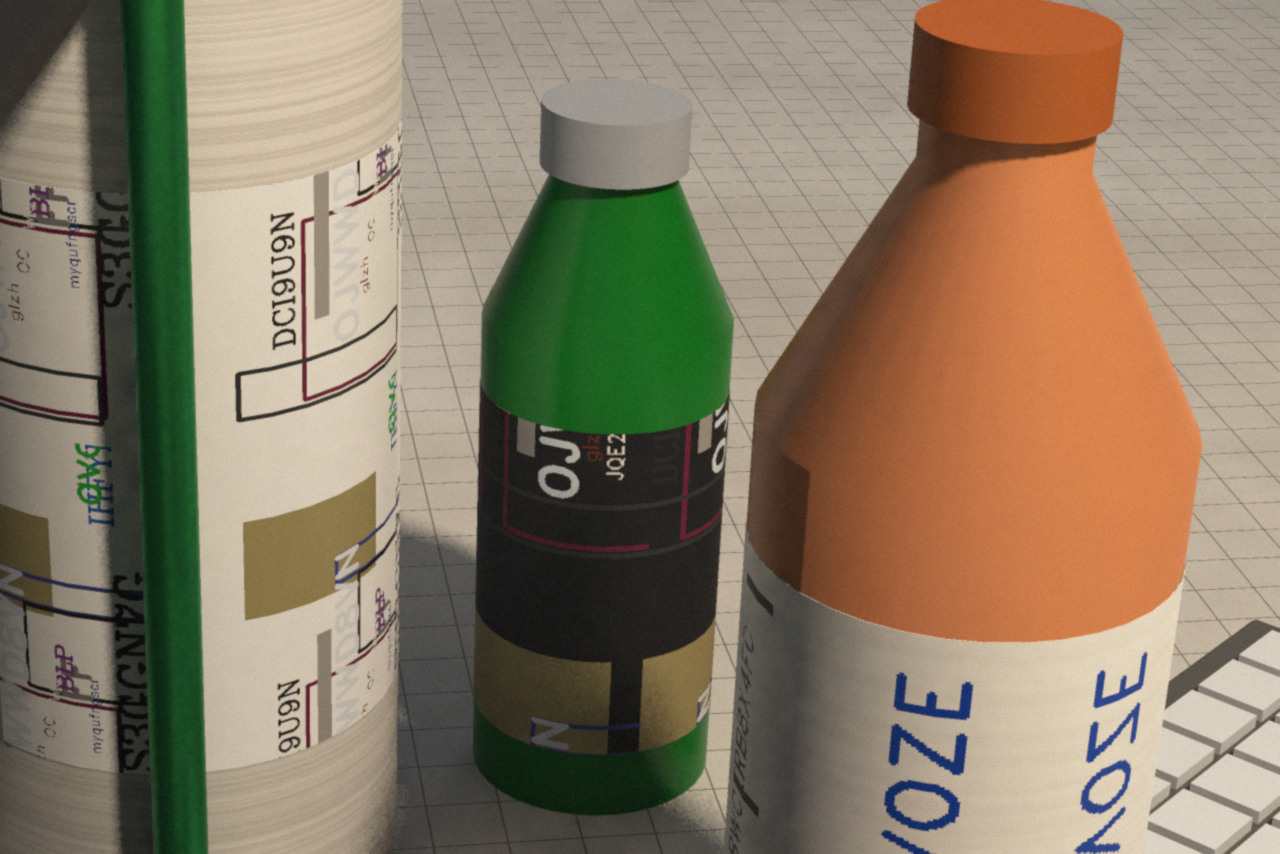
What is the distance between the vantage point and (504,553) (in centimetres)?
54.4

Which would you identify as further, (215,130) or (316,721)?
(316,721)

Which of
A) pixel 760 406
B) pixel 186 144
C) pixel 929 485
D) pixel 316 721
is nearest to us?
pixel 929 485

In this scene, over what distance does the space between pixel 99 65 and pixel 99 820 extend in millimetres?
149

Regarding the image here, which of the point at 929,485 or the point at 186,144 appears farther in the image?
the point at 186,144

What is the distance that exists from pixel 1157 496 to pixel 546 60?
2.308 ft

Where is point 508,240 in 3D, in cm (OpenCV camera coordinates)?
(-4.3, -6.2, 87.3)

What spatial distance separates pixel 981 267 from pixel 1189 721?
8.90 inches

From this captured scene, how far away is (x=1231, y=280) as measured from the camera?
2.850 feet

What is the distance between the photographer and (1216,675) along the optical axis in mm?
593

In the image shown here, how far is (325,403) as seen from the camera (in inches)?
18.86

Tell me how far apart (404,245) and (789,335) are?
139 millimetres

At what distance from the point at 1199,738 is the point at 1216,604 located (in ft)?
0.32

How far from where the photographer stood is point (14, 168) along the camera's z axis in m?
0.45

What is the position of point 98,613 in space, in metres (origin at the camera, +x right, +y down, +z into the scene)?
(-0.099, 0.034, 0.481)

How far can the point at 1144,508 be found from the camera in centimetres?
38.3

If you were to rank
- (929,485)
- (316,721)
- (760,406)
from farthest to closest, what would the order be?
1. (316,721)
2. (760,406)
3. (929,485)

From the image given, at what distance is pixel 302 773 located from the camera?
1.663ft

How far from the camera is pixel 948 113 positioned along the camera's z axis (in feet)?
1.23

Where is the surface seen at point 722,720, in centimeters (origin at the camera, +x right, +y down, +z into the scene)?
(1.9, 6.7, 59.9)

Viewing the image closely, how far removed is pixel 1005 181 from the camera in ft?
1.24

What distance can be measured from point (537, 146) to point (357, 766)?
1.557 ft

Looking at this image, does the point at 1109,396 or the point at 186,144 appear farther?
the point at 186,144
